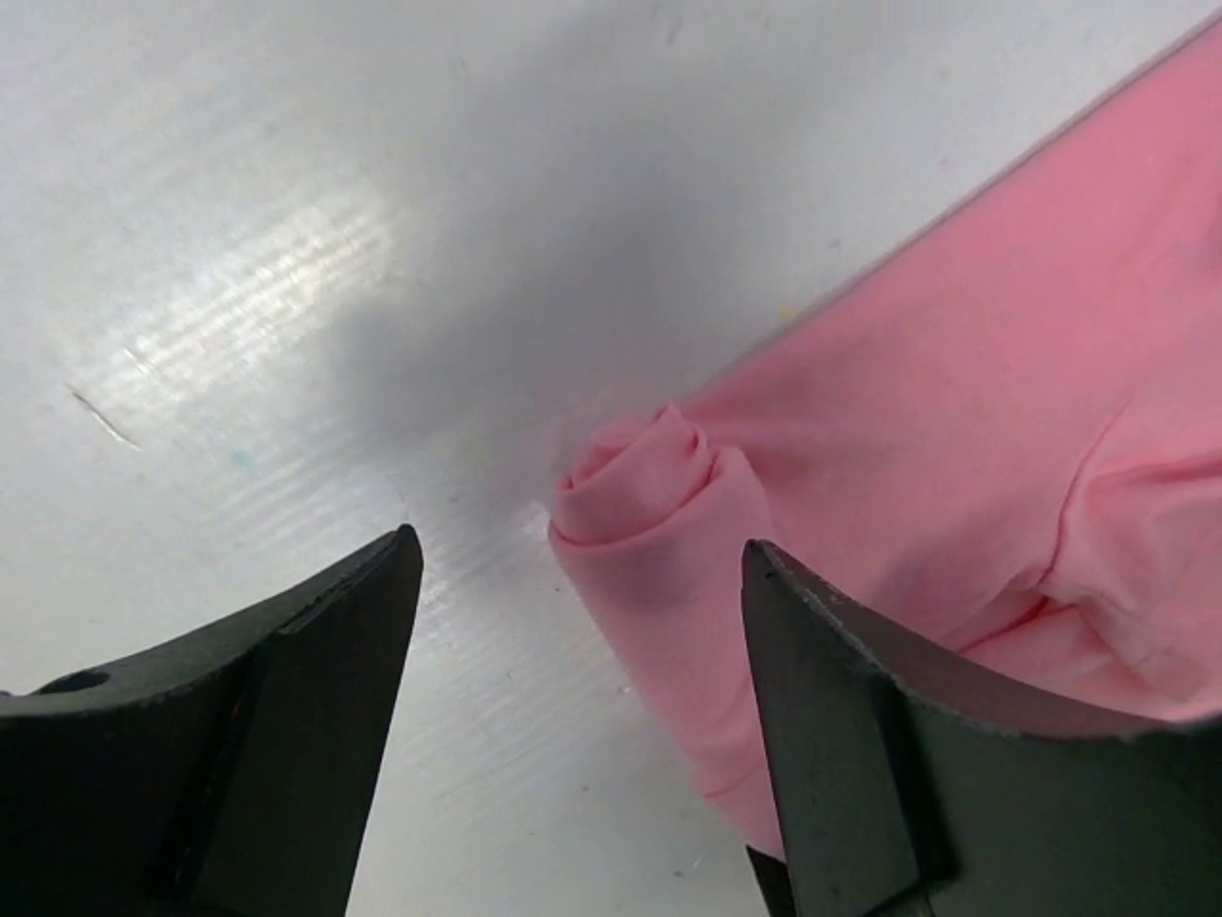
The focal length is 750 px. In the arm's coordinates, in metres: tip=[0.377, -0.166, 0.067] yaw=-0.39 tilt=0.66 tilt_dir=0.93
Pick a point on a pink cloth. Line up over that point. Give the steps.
Pink cloth: at (982, 444)
Where the gripper would land: (548, 481)
Offset right in the picture ≈ 0.128 m
Offset up in the picture ≈ 0.007 m
Picture right, in the arm's axes = (cos(yaw), sin(yaw)) = (cos(-0.39), sin(-0.39)) = (0.925, -0.380)
Picture up, in the arm's axes = (-sin(yaw), cos(yaw)) = (0.380, 0.925)
Move = offset right × picture right + offset up × picture up = 0.128 × (0.925, -0.380) + 0.007 × (0.380, 0.925) = (0.121, -0.042) m
Goal = tip + move = (0.377, -0.166) + (0.121, -0.042) = (0.498, -0.208) m
Distance to move = √(0.121² + (-0.042)²) = 0.128 m
Lined up already (within 0.02 m)? 0.128 ≥ 0.02, so no
